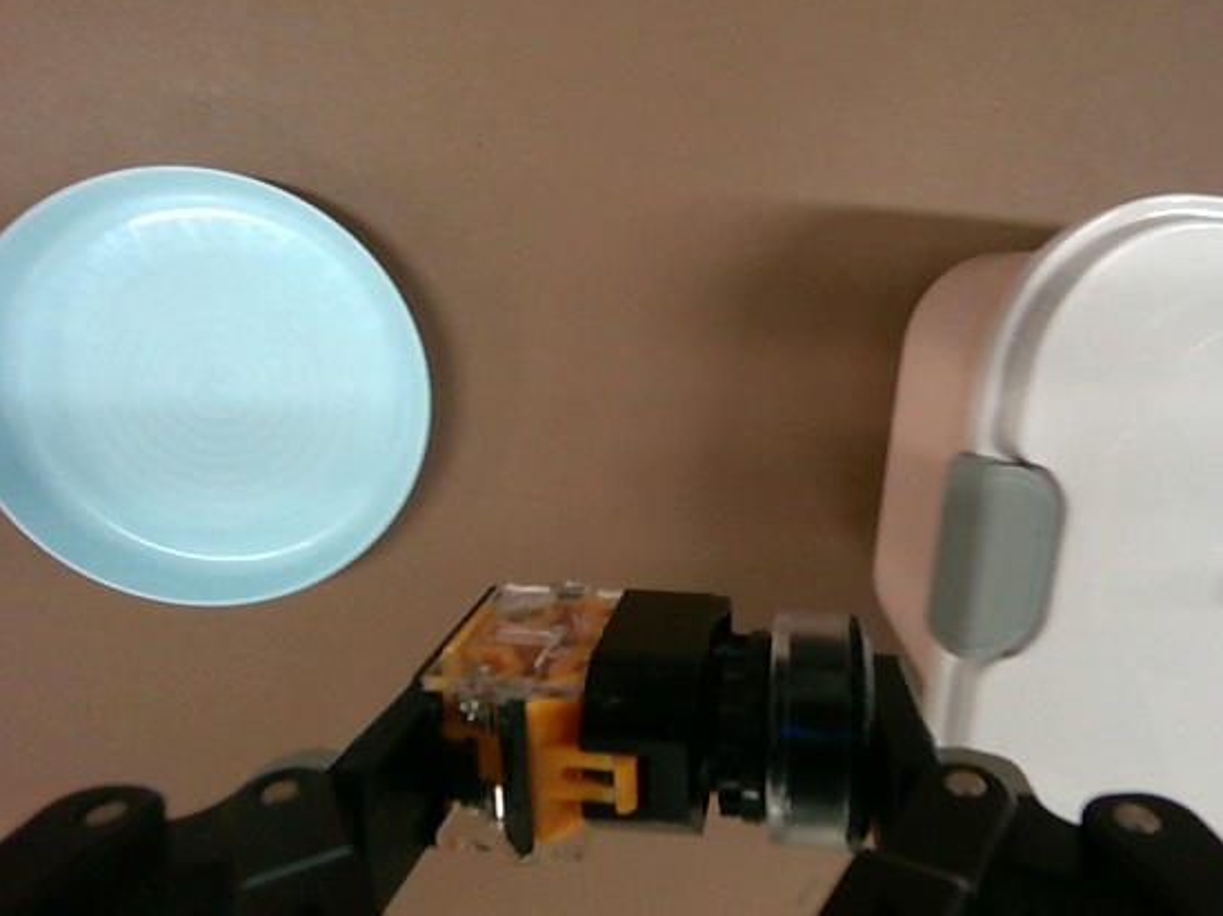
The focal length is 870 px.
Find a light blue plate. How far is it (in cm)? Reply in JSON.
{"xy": [216, 403], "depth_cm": 37.1}
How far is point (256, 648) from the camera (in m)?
0.40
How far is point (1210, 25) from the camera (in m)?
0.41
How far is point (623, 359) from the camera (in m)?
0.40
